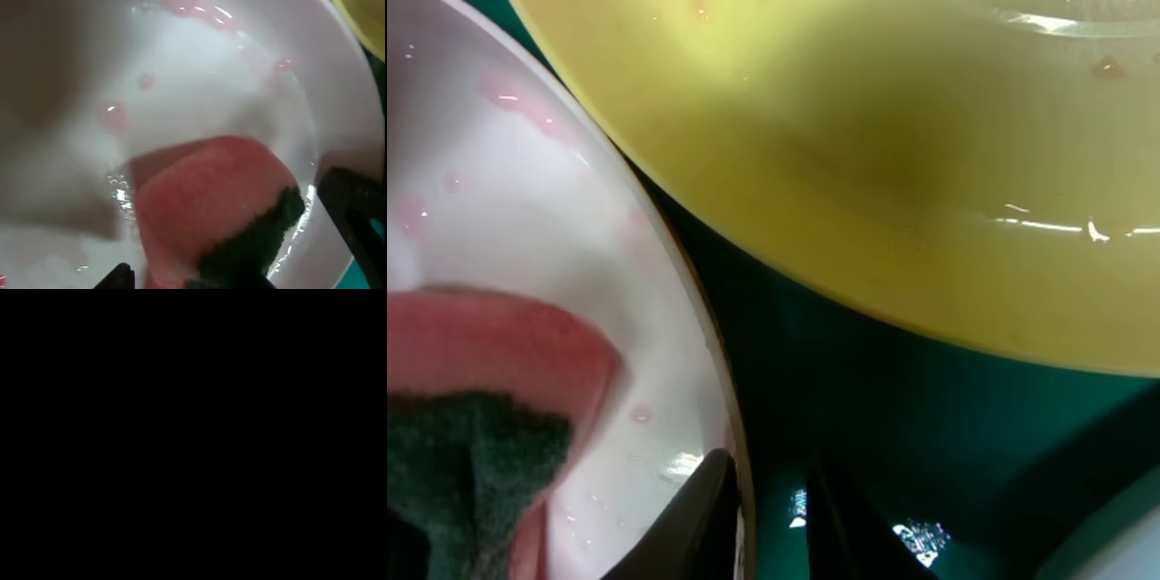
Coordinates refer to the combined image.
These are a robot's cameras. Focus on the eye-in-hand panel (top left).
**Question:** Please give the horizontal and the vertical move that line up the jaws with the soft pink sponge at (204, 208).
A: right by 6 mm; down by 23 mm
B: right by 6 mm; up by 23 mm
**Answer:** B

